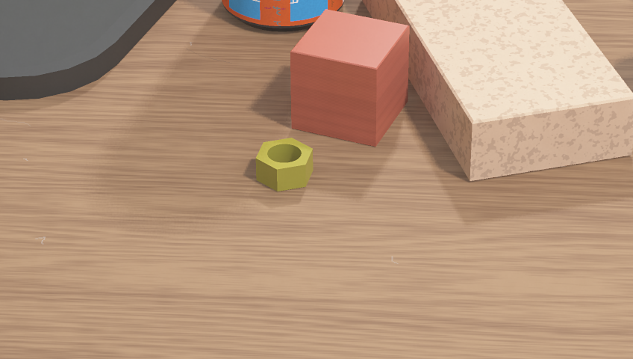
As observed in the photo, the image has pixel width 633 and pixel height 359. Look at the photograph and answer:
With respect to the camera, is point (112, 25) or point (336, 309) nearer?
point (336, 309)

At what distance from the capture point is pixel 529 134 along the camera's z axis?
0.767 metres

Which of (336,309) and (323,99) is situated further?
(323,99)

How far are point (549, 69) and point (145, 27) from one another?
0.179 meters

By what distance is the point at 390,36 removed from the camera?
793mm

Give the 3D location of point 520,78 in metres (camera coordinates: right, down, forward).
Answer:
(0.078, -0.038, 0.783)

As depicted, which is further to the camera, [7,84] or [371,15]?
[371,15]

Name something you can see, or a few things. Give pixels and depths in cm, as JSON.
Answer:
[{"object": "block", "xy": [349, 77], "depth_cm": 78.0}]

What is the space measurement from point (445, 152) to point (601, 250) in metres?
0.083

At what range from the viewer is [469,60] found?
2.603 feet

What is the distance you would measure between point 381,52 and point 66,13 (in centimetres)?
16.1

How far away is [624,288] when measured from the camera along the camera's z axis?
2.354ft

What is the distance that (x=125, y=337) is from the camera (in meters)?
0.697

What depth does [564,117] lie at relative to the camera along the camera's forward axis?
30.21 inches

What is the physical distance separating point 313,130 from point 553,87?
9.5cm

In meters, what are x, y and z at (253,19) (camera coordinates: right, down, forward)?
(-0.026, -0.067, 0.862)

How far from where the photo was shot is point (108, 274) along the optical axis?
726 millimetres

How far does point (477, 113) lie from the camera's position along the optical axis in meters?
0.762
